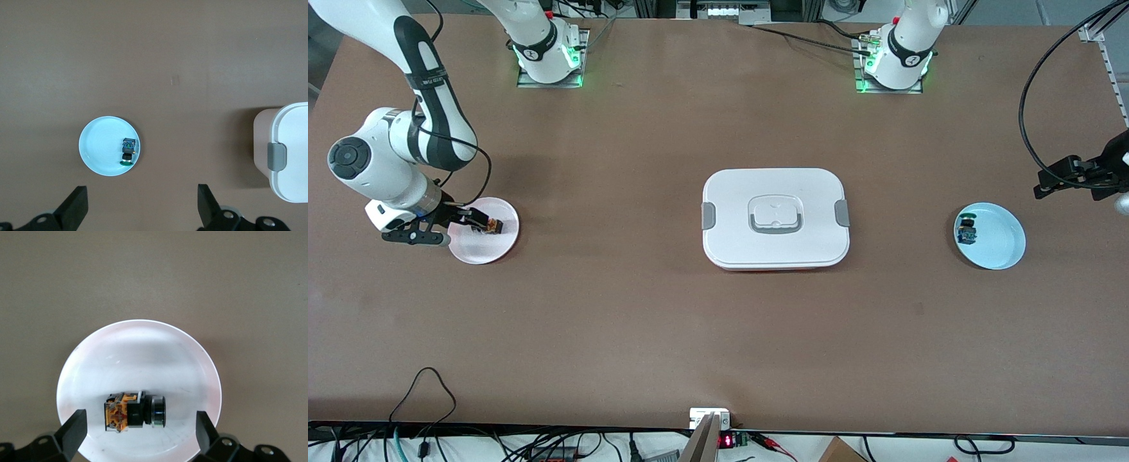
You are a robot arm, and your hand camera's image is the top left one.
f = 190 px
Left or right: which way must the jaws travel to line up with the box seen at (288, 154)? Right.
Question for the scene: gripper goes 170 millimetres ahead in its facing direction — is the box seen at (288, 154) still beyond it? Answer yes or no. Yes.
